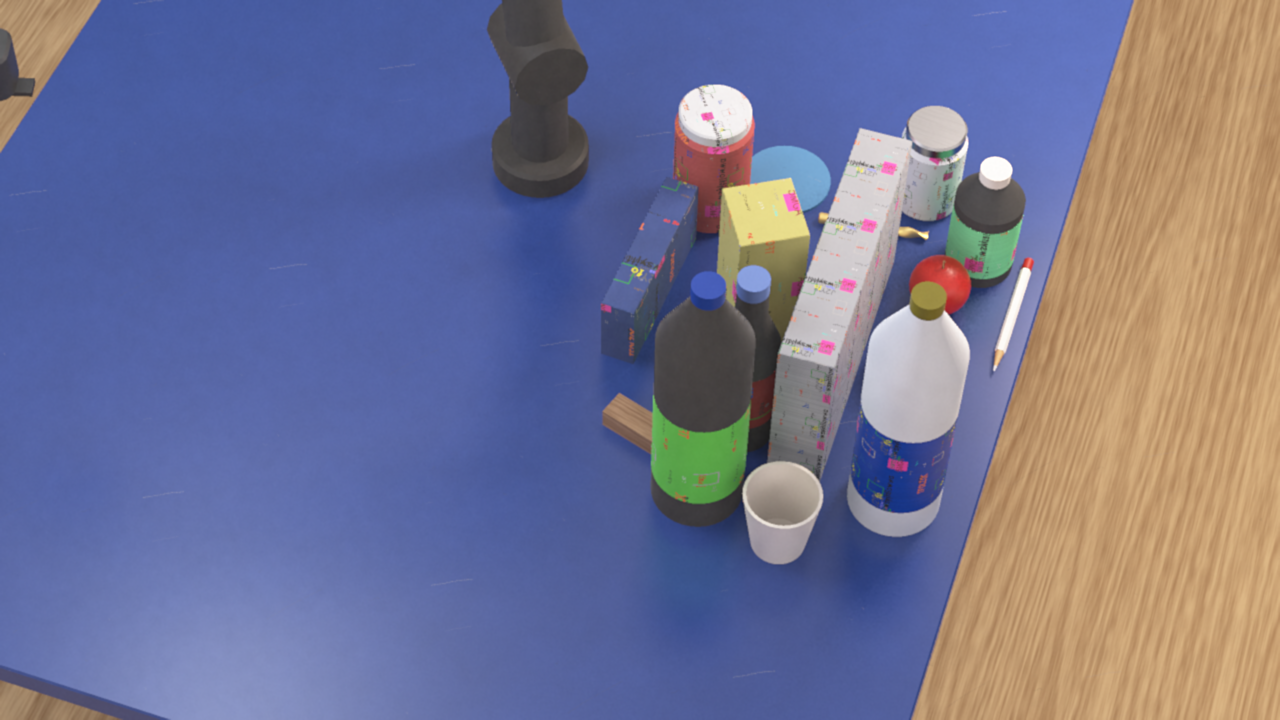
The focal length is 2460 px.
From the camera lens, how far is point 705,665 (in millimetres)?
2224

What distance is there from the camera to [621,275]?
238.4 centimetres

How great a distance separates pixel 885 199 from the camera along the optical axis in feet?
7.582

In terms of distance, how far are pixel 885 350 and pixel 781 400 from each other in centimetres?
16.3

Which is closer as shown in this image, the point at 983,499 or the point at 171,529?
the point at 171,529

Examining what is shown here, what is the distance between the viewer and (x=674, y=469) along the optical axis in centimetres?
224.7

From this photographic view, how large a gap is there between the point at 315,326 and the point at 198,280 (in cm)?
13.5

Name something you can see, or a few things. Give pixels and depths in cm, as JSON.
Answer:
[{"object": "jar", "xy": [713, 147], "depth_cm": 241.7}, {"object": "pencil", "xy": [1013, 310], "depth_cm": 245.7}]

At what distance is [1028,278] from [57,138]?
1.021 meters

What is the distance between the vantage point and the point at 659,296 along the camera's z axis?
8.003 ft

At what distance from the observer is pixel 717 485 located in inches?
89.00

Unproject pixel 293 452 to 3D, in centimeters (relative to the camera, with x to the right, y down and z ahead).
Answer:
(-33.1, 8.8, 235.6)

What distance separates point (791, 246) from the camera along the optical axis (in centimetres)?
226.9

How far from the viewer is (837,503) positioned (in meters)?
2.330

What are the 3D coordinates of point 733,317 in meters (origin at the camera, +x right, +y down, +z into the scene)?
(0.080, -0.037, 2.117)

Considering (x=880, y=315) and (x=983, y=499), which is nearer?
(x=880, y=315)

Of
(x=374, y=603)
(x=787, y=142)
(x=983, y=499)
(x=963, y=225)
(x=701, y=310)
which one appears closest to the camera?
(x=701, y=310)

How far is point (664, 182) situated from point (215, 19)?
57.8 centimetres
